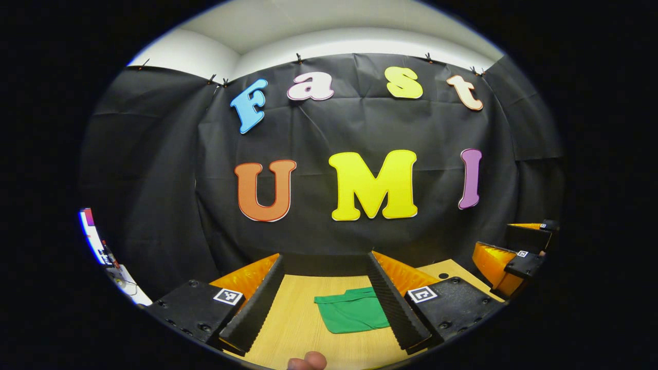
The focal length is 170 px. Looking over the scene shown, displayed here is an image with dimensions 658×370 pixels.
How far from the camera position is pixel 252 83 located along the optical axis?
2.029 ft

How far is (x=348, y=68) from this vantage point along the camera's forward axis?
52.5 cm

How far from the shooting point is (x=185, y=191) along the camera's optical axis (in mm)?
591

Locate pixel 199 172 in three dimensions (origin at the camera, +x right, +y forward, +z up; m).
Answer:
(-0.652, 0.665, 0.095)

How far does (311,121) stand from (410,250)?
2.245 ft

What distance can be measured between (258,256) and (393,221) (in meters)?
0.594

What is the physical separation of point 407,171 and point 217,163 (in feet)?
2.661

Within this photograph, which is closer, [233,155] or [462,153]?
[462,153]

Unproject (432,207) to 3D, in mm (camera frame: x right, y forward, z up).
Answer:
(386, 506, -78)

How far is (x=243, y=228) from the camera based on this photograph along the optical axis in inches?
25.34

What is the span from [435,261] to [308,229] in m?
0.593

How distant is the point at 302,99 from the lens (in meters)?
0.557

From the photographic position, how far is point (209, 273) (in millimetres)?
609

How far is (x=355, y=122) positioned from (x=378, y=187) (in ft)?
0.882

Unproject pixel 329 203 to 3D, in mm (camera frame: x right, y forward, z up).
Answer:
(14, 568, -58)

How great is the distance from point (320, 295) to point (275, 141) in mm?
723

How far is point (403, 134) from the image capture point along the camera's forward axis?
1.671 feet

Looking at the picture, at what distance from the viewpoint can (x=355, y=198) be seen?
21.79 inches

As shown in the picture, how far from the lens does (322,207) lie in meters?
0.569
